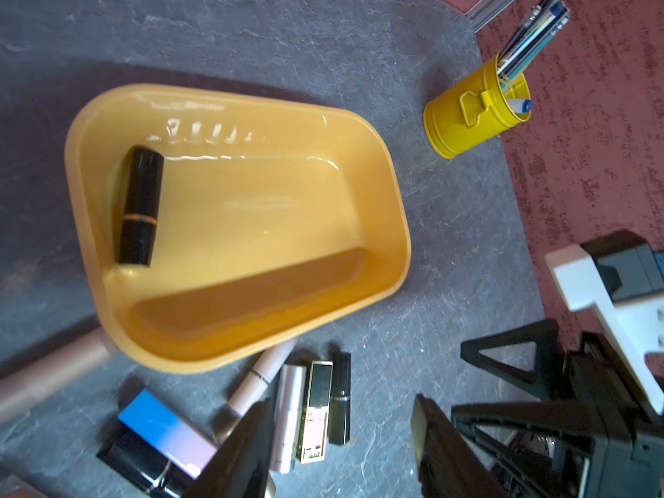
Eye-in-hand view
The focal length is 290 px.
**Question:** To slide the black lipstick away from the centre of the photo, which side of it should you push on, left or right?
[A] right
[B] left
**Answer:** A

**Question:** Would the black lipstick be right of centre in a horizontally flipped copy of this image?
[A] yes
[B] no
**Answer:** A

